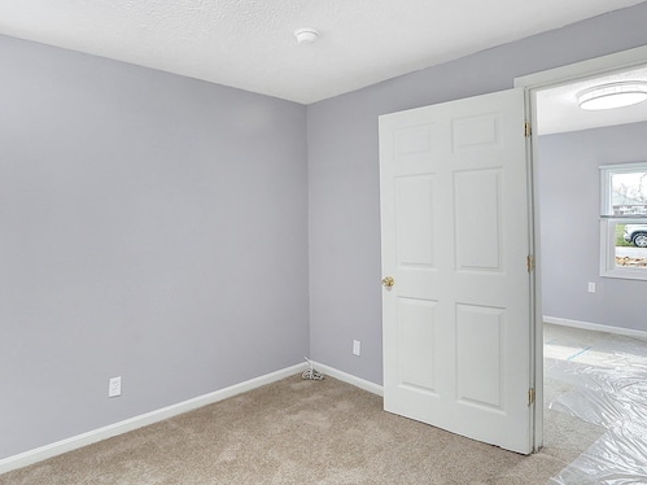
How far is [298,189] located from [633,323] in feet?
14.1

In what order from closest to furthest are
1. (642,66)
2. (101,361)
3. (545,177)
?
(642,66), (101,361), (545,177)

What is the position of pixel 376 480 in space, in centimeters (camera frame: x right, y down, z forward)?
(28, 127, 227)

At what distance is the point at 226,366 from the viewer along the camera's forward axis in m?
3.34

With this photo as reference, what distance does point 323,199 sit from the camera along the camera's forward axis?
3787 millimetres

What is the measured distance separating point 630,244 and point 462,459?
4.15m

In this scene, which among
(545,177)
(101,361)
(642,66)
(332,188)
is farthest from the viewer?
(545,177)

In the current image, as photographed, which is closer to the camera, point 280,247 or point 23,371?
point 23,371

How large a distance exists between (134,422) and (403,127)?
2.73 m

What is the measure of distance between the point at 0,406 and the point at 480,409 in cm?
279

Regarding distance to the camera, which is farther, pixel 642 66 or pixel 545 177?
pixel 545 177

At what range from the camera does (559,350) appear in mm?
4486

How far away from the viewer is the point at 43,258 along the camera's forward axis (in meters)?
2.43

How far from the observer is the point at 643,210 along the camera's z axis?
500 centimetres

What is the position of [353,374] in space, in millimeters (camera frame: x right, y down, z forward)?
(252, 1119, 3594)

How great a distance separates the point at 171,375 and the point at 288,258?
137cm

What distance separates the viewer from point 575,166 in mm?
5398

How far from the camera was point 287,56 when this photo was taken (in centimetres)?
270

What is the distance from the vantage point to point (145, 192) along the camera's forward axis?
112 inches

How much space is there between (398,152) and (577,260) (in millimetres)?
3820

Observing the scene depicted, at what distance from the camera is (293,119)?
377 cm

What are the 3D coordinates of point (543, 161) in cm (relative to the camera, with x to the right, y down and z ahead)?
(297, -110, 566)

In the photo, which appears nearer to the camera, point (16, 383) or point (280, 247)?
point (16, 383)
